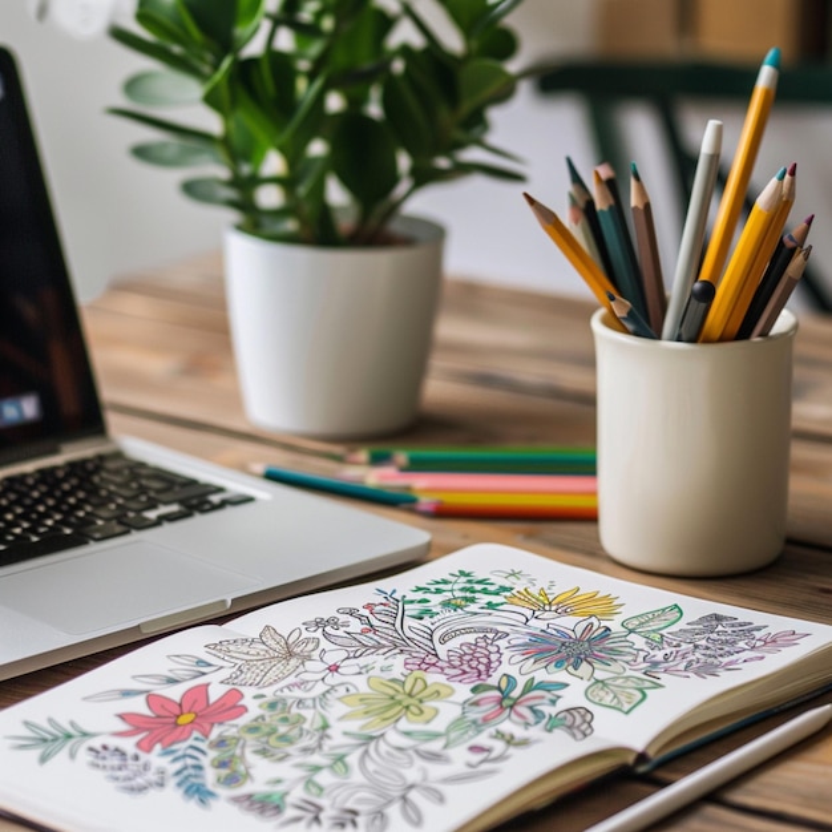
would the cream colored cup located at [693, 448] be more than 20 centimetres across
1) Yes
2) No
2
Would a 30 centimetres slot accommodate the white ceramic pot located at [334, 331] widthwise?
1) Yes
2) No
1
How wide is the pink pencil located at [480, 481] where the fingers would close on it?
0.8 centimetres
How far does the camera sit from the white ceramic pot located at [334, 331]?
1) 112.4 centimetres
2) 529.9 centimetres
3) 244.0 centimetres
4) 1150.6 centimetres
1
